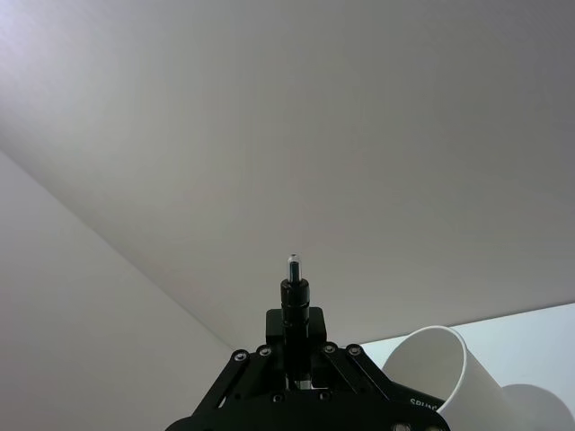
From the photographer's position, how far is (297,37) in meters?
0.31

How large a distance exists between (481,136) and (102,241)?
2.371ft

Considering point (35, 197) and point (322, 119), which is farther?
point (35, 197)

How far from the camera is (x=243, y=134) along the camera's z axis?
0.41 m

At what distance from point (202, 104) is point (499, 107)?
29.9cm

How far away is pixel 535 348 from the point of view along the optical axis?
0.34 metres

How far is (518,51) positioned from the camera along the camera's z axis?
0.24 meters

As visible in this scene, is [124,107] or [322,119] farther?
[124,107]

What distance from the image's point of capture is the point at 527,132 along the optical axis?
0.27 m

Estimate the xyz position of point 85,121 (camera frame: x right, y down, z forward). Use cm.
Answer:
(-30.7, -14.5, 53.9)

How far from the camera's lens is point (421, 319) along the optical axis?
18.68 inches

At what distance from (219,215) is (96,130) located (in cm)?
23.1

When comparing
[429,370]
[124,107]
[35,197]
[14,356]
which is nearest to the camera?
[429,370]

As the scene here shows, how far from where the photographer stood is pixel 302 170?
1.330ft

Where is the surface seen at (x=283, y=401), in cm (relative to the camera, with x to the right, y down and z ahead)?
(-0.1, 5.8, 10.9)

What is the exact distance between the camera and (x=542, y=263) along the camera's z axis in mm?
337

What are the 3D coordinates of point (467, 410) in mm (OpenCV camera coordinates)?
(125, 134, 240)

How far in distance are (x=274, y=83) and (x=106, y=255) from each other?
0.58 meters

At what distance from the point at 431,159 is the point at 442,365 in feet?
0.59

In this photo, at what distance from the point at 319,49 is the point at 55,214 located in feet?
2.13

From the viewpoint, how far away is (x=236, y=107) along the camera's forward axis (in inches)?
15.35

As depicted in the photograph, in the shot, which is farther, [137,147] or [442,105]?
[137,147]

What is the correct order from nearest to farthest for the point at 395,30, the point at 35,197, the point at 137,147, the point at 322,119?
the point at 395,30, the point at 322,119, the point at 137,147, the point at 35,197
